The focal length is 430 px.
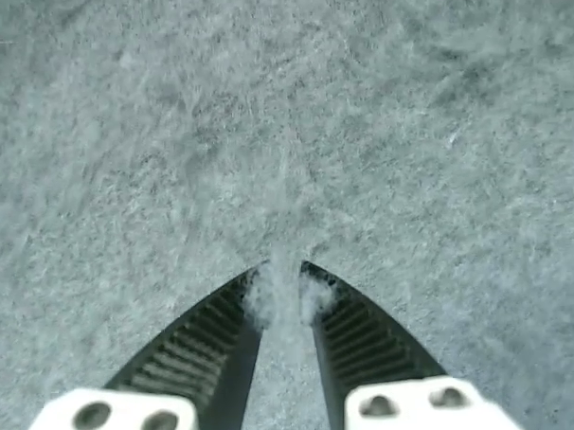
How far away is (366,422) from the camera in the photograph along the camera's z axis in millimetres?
72

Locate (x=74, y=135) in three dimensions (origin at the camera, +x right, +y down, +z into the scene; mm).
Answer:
(-107, -40, 216)

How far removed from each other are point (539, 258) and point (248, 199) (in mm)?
148

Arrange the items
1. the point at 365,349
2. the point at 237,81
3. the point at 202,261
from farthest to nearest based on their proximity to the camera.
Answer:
the point at 202,261 → the point at 237,81 → the point at 365,349

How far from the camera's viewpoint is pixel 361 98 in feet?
0.662

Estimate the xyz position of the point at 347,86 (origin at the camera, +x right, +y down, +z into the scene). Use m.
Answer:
(0.028, -0.060, 0.201)

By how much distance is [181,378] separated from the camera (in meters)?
0.085

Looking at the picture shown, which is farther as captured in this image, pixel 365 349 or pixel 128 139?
pixel 128 139

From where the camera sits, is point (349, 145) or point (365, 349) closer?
point (365, 349)

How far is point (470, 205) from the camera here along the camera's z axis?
0.210 m

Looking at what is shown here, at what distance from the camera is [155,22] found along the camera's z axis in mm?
200

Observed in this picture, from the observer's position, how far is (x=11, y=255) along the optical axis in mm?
234

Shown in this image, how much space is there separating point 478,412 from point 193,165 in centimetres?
17.3

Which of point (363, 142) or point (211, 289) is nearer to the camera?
point (363, 142)

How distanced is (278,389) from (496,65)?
19.9 centimetres

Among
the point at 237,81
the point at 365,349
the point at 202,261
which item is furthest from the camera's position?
the point at 202,261

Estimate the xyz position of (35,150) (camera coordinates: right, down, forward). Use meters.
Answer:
(-0.128, -0.033, 0.219)

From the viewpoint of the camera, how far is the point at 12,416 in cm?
25.9

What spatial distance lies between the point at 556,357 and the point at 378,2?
7.91 inches

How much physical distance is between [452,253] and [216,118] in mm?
135

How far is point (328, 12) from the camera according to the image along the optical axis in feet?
0.635

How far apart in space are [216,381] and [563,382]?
0.732 feet

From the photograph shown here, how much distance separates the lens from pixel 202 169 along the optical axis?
215 millimetres
